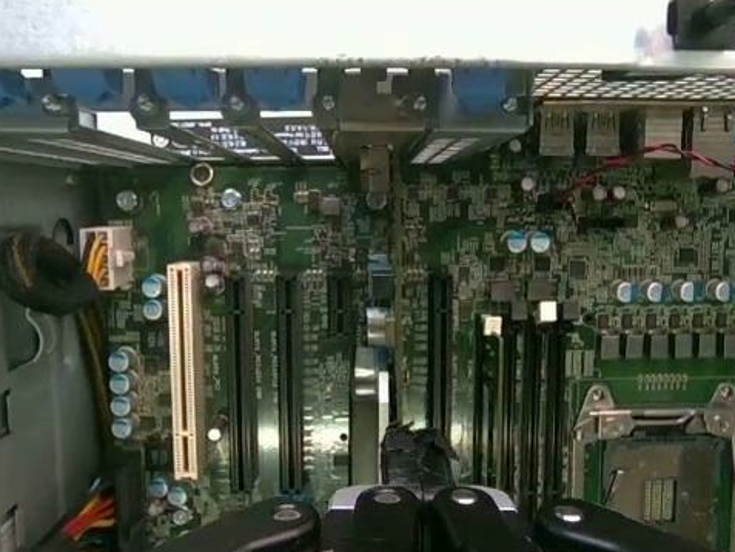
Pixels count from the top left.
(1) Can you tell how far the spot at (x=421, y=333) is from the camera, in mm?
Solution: ~250 mm.
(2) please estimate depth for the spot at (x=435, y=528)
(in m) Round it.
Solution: ~0.11 m.
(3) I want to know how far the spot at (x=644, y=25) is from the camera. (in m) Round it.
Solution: ~0.09 m.
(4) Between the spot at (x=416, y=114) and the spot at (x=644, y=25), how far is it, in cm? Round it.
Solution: ~5 cm.
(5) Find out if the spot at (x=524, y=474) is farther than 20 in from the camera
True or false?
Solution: False.
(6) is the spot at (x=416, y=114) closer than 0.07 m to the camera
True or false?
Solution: False.
